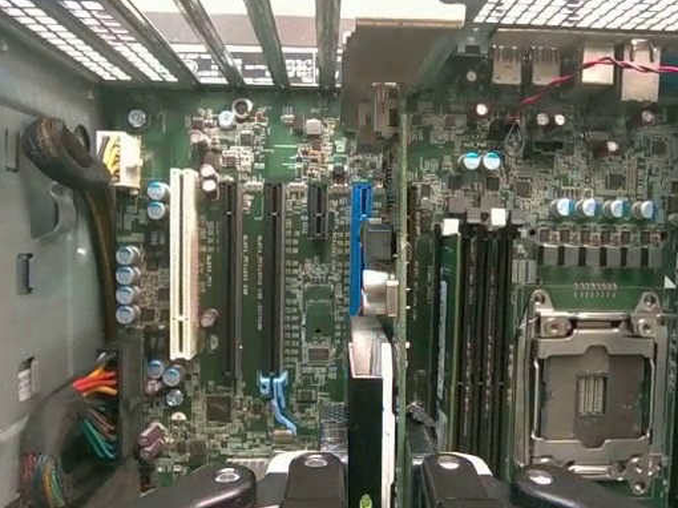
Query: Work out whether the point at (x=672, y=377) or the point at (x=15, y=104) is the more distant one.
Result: The point at (x=672, y=377)
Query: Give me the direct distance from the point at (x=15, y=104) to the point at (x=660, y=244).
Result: About 28.3 cm
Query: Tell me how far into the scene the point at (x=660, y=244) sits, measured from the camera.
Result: About 25.3 cm
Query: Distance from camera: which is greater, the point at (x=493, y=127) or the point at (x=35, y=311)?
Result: The point at (x=493, y=127)
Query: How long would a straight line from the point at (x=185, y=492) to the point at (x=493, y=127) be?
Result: About 20.6 cm
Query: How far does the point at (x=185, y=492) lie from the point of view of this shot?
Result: About 9.3 cm
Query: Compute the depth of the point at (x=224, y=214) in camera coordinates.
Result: About 24.2 cm
